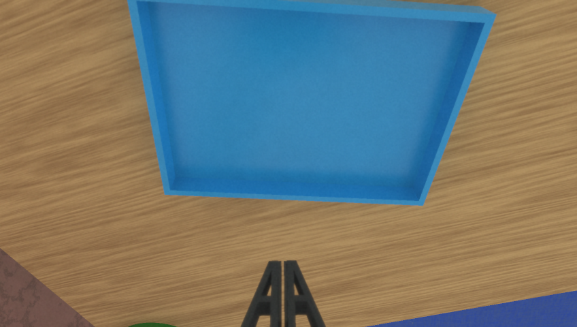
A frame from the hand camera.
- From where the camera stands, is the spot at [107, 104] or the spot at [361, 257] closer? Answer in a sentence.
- Between the spot at [107, 104] and the spot at [361, 257], the one more in the foreground is the spot at [107, 104].
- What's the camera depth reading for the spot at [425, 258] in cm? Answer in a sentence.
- The distance from the camera to the spot at [425, 258] is 30.5 centimetres.
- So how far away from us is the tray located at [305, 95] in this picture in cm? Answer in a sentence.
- The tray located at [305, 95] appears at a camera distance of 21.1 centimetres.
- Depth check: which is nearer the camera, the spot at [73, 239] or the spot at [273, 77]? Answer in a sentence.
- In this photo, of the spot at [73, 239] and the spot at [273, 77], the one closer to the camera is the spot at [273, 77].
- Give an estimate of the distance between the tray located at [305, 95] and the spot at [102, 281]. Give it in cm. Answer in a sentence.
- The segment joining the tray located at [305, 95] and the spot at [102, 281] has a length of 25.9 centimetres.
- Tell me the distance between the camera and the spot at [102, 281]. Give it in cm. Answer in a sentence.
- The camera sees the spot at [102, 281] at a depth of 32.2 centimetres.
